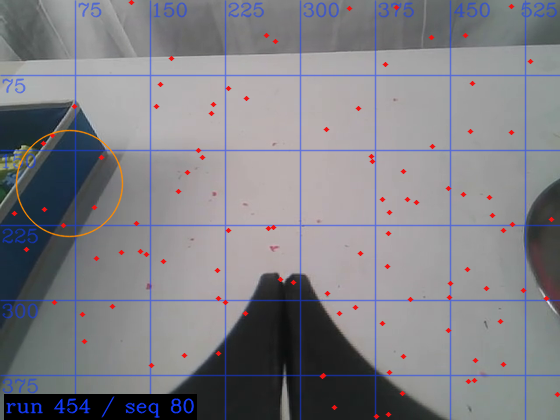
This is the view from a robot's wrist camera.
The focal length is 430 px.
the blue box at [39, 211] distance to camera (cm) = 48.1
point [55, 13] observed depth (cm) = 85.2
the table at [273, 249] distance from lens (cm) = 46.7
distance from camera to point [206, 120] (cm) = 64.9
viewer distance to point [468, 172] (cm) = 50.4
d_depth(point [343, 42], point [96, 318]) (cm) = 37.6
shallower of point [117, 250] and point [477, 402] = point [477, 402]
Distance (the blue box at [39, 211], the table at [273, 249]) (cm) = 26.2
